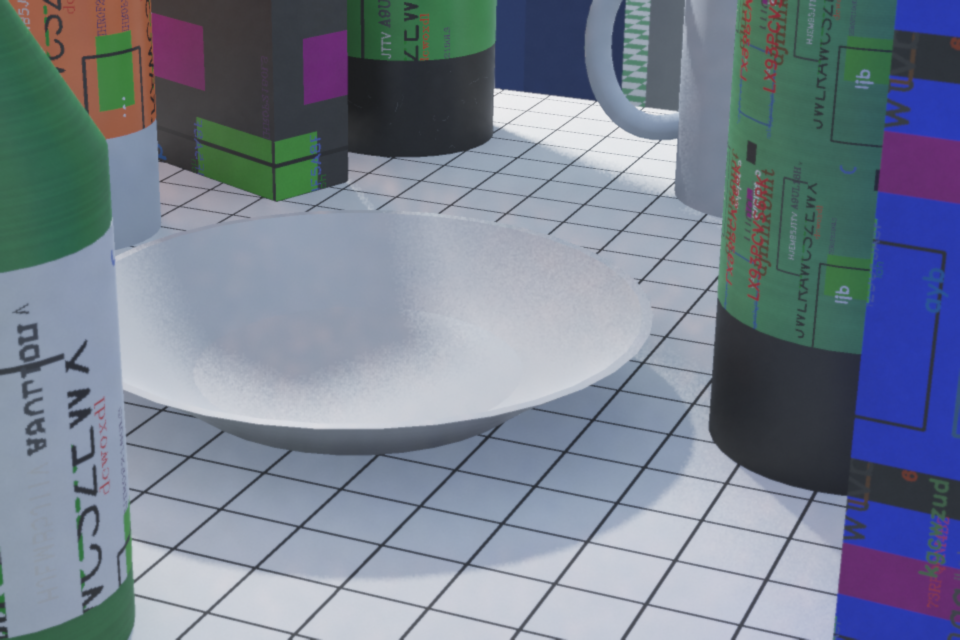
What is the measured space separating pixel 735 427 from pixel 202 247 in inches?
7.44

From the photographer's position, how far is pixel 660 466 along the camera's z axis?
1.633 feet

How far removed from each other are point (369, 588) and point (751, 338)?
123 mm

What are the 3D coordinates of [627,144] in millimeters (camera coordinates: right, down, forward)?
(61, -73, 778)

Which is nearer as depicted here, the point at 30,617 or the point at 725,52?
the point at 30,617

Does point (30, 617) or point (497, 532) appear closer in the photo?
point (30, 617)

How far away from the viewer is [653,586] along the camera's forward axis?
439 mm

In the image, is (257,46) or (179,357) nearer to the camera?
(179,357)

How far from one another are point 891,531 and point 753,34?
0.150m

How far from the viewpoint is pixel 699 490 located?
485mm

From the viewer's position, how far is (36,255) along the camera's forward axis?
36.1 centimetres

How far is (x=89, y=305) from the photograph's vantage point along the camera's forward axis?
0.376 meters

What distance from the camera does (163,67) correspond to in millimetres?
725

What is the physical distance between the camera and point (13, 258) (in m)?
0.358

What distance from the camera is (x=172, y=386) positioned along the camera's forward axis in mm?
521

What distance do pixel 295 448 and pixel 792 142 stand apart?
0.503 feet

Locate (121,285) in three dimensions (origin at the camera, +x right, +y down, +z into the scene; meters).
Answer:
(-0.108, -0.010, 0.560)
